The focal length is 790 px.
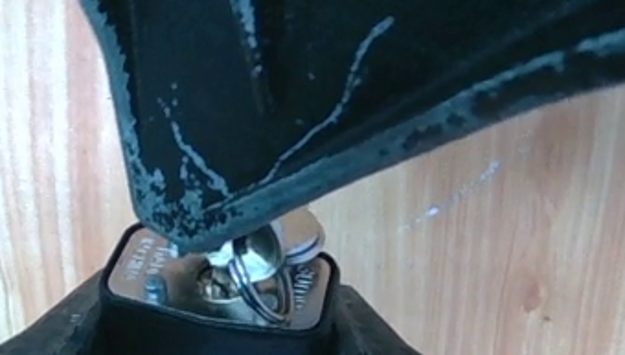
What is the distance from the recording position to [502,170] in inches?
9.35

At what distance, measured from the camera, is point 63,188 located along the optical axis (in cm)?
23.1

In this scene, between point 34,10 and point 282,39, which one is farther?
point 34,10

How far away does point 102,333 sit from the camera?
0.113 m

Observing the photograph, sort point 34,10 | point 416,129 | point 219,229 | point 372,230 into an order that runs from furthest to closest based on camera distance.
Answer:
point 372,230, point 34,10, point 219,229, point 416,129

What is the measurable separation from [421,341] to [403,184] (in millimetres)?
53

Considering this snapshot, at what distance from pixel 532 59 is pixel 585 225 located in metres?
0.201

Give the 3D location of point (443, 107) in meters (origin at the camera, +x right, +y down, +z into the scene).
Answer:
(0.010, -0.006, 0.064)

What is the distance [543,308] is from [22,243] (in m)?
0.163

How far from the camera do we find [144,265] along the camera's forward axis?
0.120 meters

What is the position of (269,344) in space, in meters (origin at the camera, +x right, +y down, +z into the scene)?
(-0.006, 0.024, 0.112)

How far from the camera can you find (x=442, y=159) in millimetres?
235

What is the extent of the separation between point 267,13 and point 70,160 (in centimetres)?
17.2

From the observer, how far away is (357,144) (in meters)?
0.073

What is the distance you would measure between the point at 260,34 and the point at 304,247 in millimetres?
52

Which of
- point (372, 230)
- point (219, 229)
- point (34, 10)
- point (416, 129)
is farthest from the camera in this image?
point (372, 230)

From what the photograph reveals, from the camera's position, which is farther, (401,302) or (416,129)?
(401,302)

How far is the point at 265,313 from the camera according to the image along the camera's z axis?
11.3 cm

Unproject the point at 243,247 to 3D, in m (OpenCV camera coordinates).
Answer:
(-0.010, 0.010, 0.114)

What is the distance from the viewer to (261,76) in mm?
78

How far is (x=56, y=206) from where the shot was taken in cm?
23.3

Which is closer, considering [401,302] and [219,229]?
[219,229]
